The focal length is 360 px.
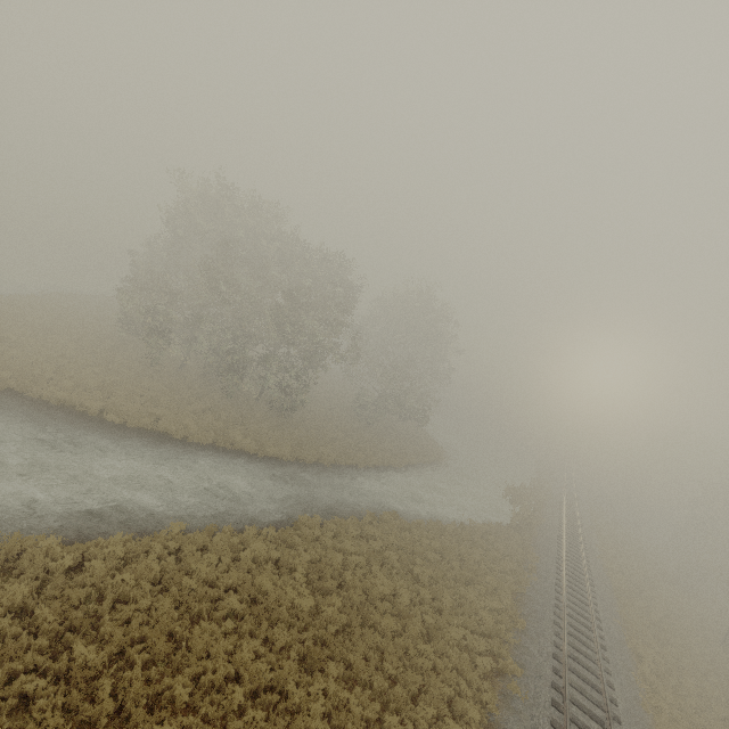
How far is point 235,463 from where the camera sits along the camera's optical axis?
2134cm

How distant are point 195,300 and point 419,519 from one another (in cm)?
2732

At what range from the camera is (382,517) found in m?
21.8

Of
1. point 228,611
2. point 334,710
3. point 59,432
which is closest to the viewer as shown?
point 334,710

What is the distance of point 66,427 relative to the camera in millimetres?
17531

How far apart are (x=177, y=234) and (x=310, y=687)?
29.5 metres

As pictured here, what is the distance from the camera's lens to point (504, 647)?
15.5 meters

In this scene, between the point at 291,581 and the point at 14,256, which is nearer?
the point at 291,581

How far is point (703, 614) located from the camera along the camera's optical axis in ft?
96.6

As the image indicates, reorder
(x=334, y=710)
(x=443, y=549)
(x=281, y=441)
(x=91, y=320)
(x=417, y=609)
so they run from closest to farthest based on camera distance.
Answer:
(x=334, y=710), (x=417, y=609), (x=443, y=549), (x=281, y=441), (x=91, y=320)

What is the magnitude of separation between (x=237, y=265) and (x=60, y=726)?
84.2 feet

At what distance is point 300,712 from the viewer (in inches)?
386

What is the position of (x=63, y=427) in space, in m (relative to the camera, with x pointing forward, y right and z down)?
(17.42, -14.40, 3.02)

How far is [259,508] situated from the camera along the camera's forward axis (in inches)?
712

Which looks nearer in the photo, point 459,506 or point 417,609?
point 417,609

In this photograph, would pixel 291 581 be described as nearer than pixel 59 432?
Yes

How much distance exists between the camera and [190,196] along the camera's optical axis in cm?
2730

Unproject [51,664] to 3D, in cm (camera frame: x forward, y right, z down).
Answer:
(827, -710, 681)
